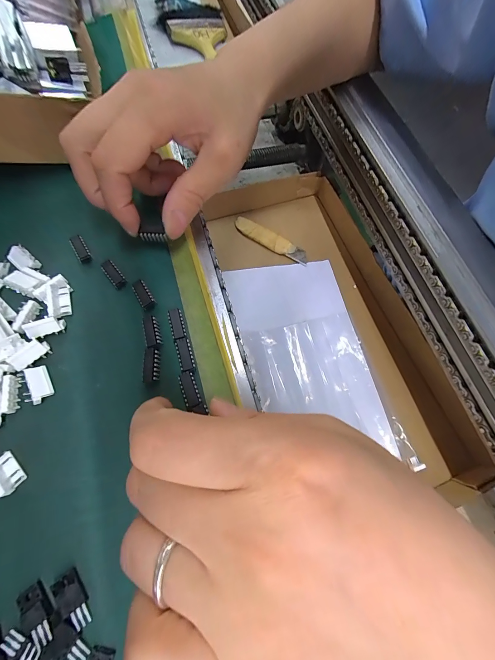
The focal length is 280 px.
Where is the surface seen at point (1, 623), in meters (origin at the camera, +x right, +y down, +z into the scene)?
(-0.105, 0.125, 0.120)

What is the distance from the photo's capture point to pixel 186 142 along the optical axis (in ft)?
0.516

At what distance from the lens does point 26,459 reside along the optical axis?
5.66 inches

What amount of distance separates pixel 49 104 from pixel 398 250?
277 millimetres

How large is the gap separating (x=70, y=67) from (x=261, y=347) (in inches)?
10.97

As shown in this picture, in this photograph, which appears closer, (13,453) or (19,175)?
(13,453)

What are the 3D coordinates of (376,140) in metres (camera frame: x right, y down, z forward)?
(0.116, -0.171, 0.253)

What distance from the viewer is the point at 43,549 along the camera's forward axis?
0.433ft

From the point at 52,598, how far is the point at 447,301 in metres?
0.288

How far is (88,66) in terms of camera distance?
0.218 meters

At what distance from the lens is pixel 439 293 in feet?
0.706

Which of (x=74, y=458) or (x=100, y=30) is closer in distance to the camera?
(x=74, y=458)

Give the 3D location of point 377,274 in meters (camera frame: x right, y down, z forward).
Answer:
(0.152, -0.066, 0.329)

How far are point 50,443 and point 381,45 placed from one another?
39.4 cm

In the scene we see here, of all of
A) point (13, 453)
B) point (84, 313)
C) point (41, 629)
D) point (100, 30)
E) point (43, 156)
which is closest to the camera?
point (41, 629)

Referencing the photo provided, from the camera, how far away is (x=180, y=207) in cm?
16.8

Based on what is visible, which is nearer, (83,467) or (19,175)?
(83,467)

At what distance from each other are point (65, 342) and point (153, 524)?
4.98 inches

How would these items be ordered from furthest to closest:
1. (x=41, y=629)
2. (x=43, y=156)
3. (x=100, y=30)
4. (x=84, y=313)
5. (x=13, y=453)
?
(x=100, y=30)
(x=43, y=156)
(x=84, y=313)
(x=13, y=453)
(x=41, y=629)

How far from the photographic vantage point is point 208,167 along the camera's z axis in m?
0.159

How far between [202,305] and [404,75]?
0.281 metres

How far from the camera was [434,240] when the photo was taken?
8.70 inches

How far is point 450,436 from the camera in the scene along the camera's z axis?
0.275 m
